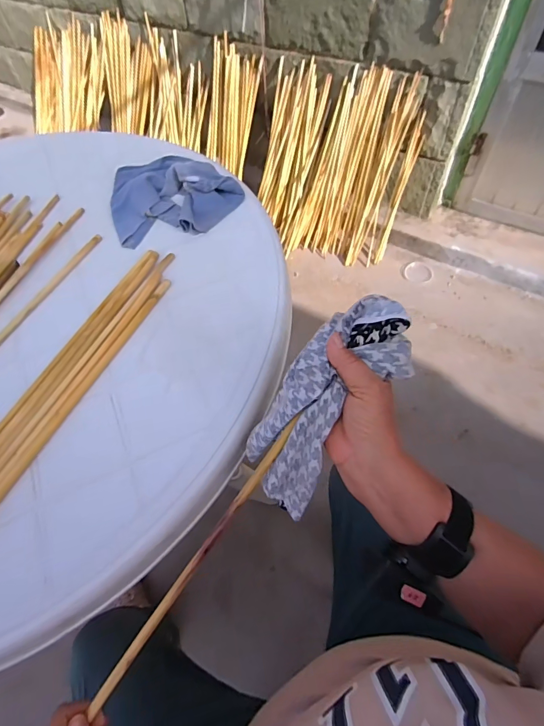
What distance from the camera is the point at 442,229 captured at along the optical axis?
1319 mm

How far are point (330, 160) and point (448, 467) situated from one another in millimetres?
1010

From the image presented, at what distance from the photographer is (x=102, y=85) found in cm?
154.2

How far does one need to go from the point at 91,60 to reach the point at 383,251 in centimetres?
141.0

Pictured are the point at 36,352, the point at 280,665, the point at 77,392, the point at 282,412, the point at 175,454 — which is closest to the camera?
the point at 282,412

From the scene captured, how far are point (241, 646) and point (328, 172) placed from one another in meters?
1.350

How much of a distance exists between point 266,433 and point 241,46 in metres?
1.388

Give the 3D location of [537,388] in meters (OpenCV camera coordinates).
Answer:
(0.729, 0.069, 1.086)

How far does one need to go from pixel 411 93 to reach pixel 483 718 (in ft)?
4.309

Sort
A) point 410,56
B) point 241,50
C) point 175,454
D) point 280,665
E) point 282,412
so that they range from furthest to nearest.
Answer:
point 241,50 > point 410,56 > point 280,665 > point 175,454 > point 282,412

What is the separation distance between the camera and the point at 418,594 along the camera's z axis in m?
0.331

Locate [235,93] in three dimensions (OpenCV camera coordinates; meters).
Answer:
(-0.130, -0.945, 1.312)

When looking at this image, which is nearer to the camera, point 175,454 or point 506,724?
point 506,724

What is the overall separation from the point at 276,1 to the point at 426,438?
1309 mm

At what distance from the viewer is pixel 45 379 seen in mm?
456

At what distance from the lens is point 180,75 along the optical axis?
4.545 ft

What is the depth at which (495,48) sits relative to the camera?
969 mm

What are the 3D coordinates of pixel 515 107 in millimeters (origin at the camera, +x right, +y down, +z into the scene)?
(666, -698, 1046)

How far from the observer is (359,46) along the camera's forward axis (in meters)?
1.065

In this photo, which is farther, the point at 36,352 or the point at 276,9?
the point at 276,9

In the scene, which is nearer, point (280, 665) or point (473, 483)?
point (280, 665)

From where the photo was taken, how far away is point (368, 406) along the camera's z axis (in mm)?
324

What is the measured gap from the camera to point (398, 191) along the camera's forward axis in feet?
4.183
